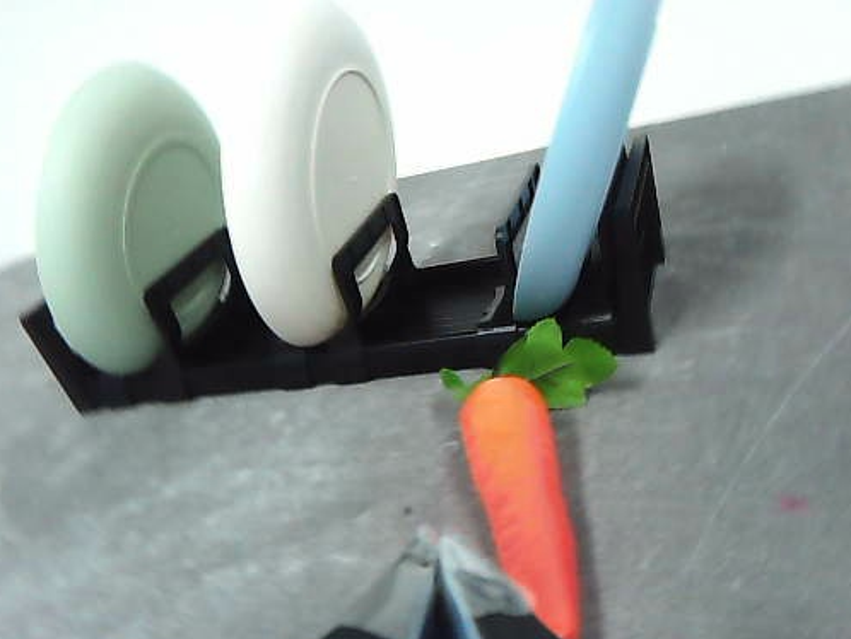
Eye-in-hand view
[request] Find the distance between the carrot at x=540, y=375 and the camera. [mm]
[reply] about 372 mm
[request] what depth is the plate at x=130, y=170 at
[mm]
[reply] about 437 mm
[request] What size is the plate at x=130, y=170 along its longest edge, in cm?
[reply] about 16.6 cm
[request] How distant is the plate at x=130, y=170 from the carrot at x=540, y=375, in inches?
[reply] about 10.3 in
